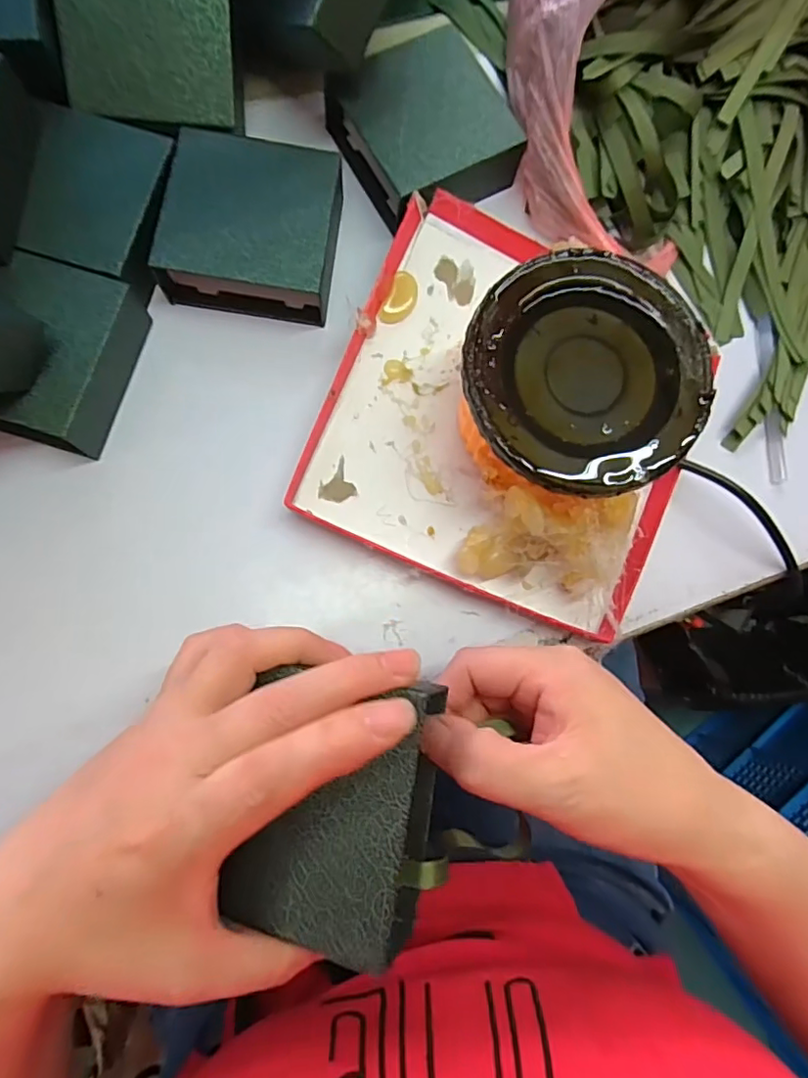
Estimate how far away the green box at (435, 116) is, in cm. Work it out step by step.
Opposite edges: (397, 45), (476, 201)
Actual size ~ 10.8 cm
Size in pixels = sqrt((476 - 397)**2 + (201 - 45)**2) = 175 px
Focal length ~ 560 px
Distance = focal length * actual size / size in pixels = 560 * 10.8 / 175 = 34.6 cm
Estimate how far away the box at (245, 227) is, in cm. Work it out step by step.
Opposite edges: (159, 212), (337, 241)
Actual size ~ 10.5 cm
Size in pixels = sqrt((337 - 159)**2 + (241 - 212)**2) = 180 px
Distance = focal length * actual size / size in pixels = 560 * 10.5 / 180 = 32.7 cm
